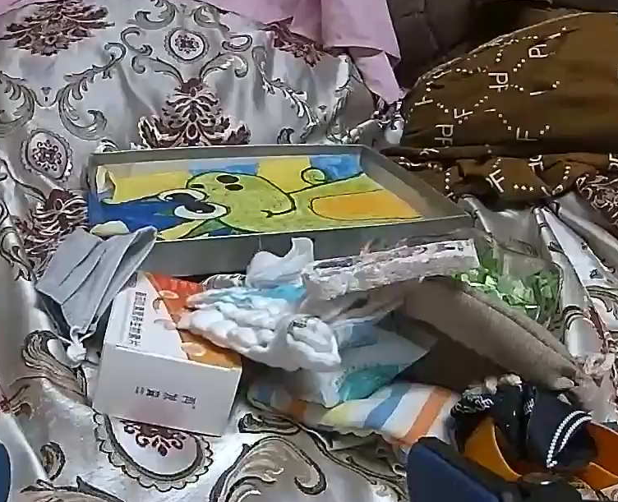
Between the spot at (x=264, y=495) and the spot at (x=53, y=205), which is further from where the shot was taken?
The spot at (x=53, y=205).

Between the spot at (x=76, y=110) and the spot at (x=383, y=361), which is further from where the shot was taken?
The spot at (x=76, y=110).

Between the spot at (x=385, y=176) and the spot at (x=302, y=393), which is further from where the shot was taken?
The spot at (x=385, y=176).

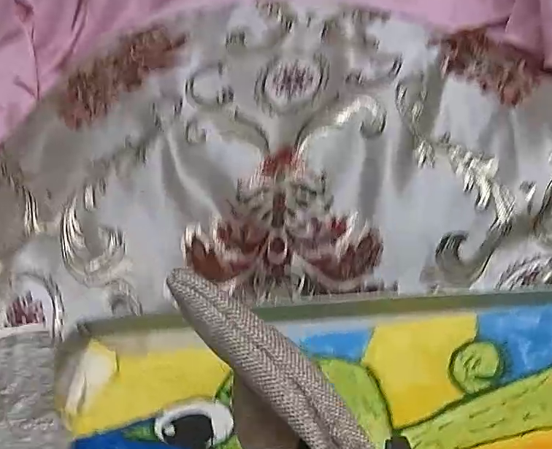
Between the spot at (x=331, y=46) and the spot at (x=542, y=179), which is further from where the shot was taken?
The spot at (x=331, y=46).

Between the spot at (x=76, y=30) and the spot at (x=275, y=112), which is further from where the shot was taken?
The spot at (x=76, y=30).

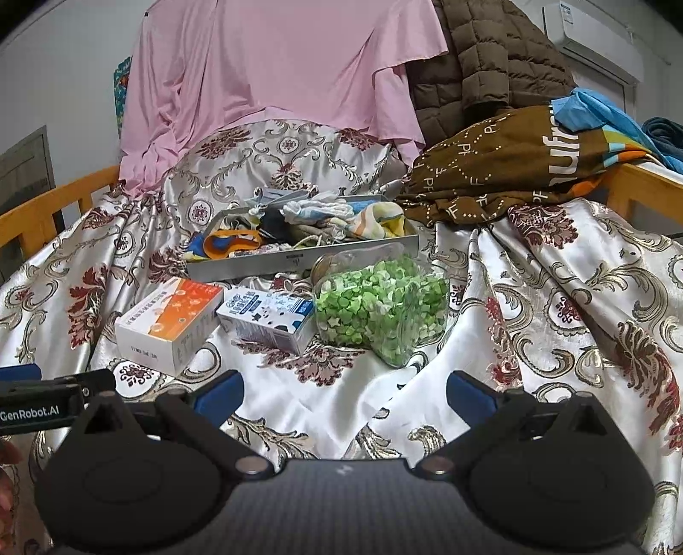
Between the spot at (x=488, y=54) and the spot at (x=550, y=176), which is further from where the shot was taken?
The spot at (x=488, y=54).

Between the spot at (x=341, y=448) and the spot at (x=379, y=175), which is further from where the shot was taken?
The spot at (x=379, y=175).

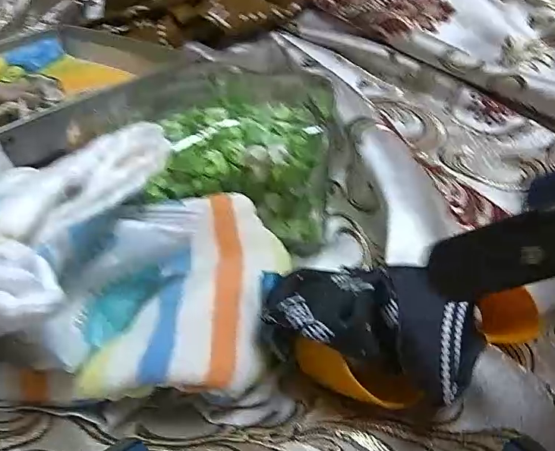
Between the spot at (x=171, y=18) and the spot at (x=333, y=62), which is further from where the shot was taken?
The spot at (x=171, y=18).

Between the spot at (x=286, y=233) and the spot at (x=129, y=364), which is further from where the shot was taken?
The spot at (x=286, y=233).

